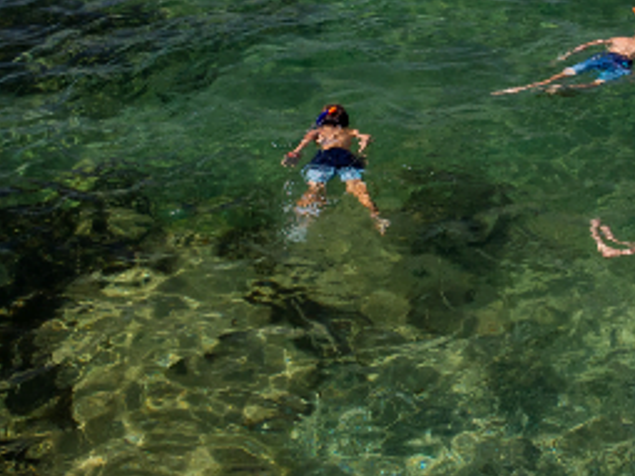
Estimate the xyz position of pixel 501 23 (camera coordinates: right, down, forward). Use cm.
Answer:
(316, -366, 1554)

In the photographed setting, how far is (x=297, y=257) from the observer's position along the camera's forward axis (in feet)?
36.7

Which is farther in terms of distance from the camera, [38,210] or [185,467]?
[38,210]

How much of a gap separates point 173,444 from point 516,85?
806 cm

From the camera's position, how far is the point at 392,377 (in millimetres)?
9325

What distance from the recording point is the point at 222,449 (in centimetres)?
872

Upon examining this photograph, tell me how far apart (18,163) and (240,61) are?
3.94m

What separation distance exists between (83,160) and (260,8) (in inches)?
200

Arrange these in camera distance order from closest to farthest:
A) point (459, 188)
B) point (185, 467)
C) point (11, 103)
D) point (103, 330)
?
point (185, 467) < point (103, 330) < point (459, 188) < point (11, 103)

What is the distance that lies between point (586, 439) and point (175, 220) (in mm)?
5924

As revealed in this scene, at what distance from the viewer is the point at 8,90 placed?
587 inches

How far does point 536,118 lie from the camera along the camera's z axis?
13.2m

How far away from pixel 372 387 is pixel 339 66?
23.4ft

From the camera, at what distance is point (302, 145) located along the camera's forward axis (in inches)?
500

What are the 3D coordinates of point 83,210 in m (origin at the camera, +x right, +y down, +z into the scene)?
(-2.94, -0.34, 12.13)

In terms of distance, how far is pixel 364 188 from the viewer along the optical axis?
1199 cm

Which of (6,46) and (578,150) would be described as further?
(6,46)

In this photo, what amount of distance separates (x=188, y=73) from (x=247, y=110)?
1518 mm

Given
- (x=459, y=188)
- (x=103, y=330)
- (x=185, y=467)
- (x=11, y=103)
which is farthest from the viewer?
(x=11, y=103)

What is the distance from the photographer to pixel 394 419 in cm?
886

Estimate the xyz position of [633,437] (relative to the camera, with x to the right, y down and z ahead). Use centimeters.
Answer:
(300, 190, 844)

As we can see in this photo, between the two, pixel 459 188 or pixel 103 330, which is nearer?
pixel 103 330

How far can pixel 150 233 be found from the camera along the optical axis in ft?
38.4
